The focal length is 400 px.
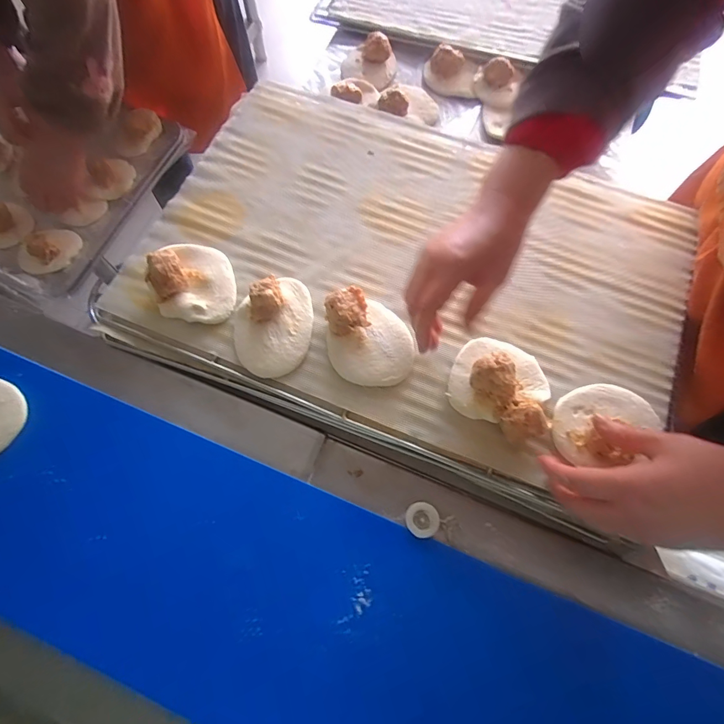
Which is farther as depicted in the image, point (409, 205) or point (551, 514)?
point (409, 205)

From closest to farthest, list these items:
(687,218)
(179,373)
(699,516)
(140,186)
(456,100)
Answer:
(699,516)
(179,373)
(687,218)
(456,100)
(140,186)

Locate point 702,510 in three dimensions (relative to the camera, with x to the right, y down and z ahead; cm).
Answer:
(22.5, 9.8, 26.7)

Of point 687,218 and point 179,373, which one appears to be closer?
point 179,373

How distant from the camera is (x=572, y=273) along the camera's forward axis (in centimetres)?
45.6

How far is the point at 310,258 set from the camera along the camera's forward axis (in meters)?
0.46

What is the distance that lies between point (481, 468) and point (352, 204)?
0.33m

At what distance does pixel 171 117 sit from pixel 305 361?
68.2 centimetres

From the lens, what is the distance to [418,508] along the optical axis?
14.84 inches

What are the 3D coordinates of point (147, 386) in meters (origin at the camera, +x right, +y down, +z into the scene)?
(-0.224, 0.026, 0.421)

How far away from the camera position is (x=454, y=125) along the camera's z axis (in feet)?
1.98

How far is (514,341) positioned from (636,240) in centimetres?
20.9

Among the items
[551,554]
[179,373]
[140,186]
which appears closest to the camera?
[551,554]

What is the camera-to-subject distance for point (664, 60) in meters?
0.33

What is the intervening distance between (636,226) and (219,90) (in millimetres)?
783

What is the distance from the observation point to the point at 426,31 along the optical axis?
64.7cm

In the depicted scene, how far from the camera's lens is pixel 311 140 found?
1.716 ft

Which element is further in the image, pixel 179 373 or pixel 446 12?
pixel 446 12

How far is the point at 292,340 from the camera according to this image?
0.42 metres

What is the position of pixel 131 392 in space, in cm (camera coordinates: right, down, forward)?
(-24.0, 3.2, 41.9)

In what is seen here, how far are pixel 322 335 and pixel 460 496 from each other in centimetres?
21.3

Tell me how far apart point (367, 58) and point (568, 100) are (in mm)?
432

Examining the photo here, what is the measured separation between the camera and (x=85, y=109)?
55.6cm
